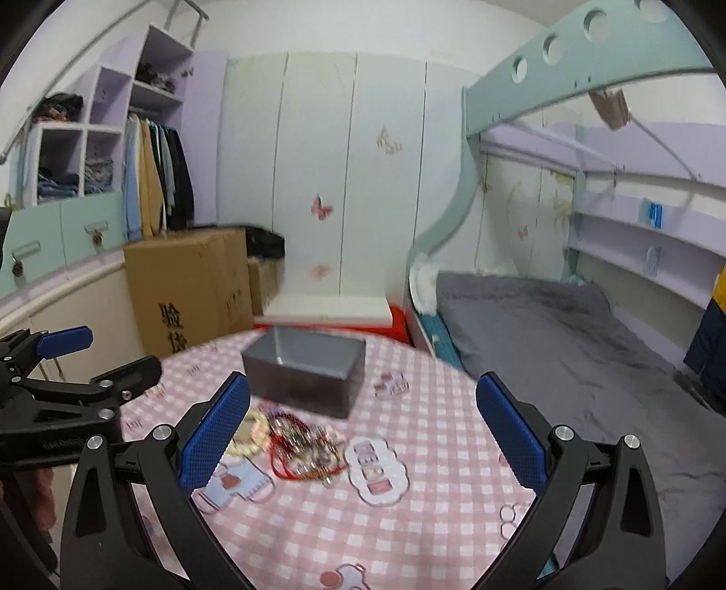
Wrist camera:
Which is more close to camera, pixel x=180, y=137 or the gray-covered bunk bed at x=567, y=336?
That's the gray-covered bunk bed at x=567, y=336.
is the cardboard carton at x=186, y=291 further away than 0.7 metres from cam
yes
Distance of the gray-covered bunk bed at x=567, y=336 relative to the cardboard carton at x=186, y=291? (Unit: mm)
I get 1446 millimetres.
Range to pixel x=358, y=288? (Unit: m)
Its depth is about 1.618 metres.
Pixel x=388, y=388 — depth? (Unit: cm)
Approximately 38.0 centimetres.
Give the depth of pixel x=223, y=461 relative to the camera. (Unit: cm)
About 23.4 centimetres.
